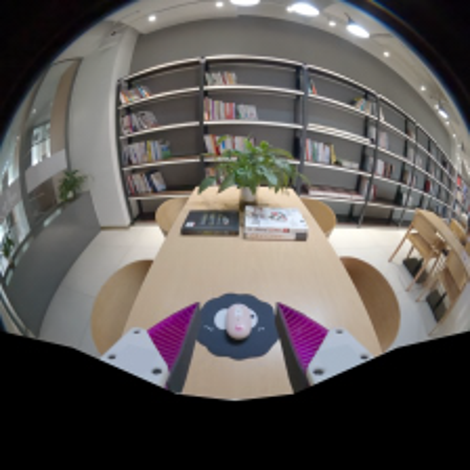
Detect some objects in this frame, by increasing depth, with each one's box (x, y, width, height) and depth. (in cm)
black mouse pad: [197, 294, 82, 67]; 39.7 cm
pink computer mouse: [227, 304, 25, 36]; 41.3 cm
wooden chair: [90, 260, 61, 95]; 52.6 cm
wooden table: [124, 187, 258, 212]; 56.5 cm
green potted plant: [199, 138, 109, 70]; 78.8 cm
white book: [243, 206, 65, 27]; 79.0 cm
black book: [180, 210, 59, 25]; 81.0 cm
wooden chair: [300, 197, 38, 40]; 108.3 cm
wooden chair: [155, 197, 34, 38]; 110.7 cm
white book: [245, 105, 13, 15]; 173.4 cm
white book: [151, 172, 15, 19]; 214.0 cm

